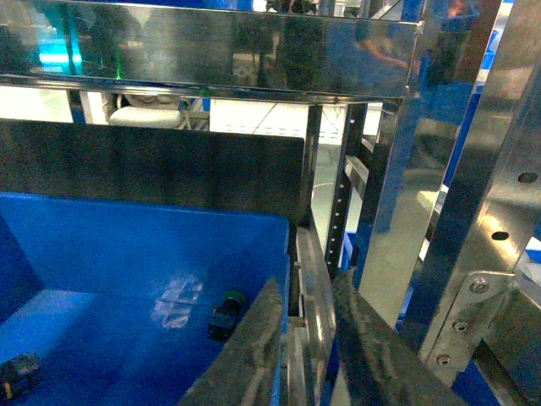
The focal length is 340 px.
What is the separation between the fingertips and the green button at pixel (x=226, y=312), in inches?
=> 17 inches.
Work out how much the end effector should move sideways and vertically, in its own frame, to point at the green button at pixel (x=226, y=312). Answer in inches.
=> Left 4 inches, down 12 inches.
